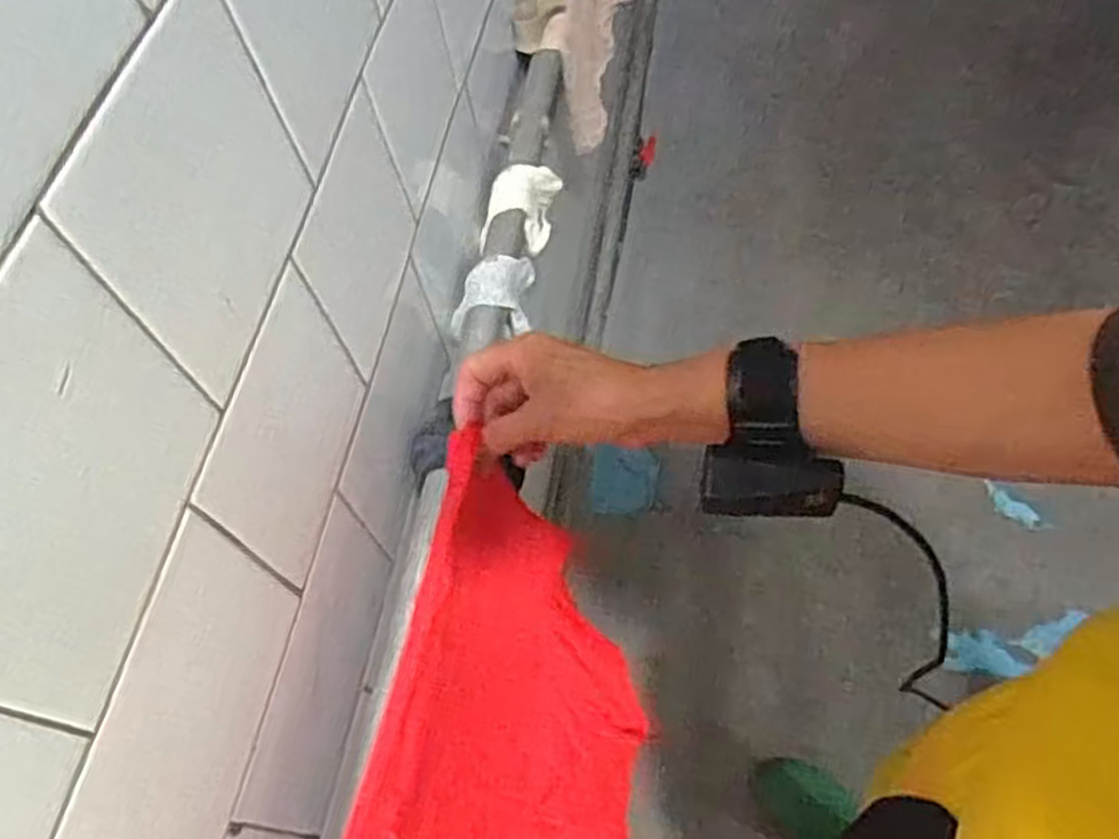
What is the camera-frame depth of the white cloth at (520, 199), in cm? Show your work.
Edges: (552, 170), (530, 257)
Physical span parallel to the image plane ~ 8.8 cm
Apparent span = sqrt((552 - 530)**2 + (257 - 170)**2) = 90 px
Focal length ~ 850 px
Depth = focal length * physical span / apparent span = 850 * 8.8 / 90 = 83.1 cm
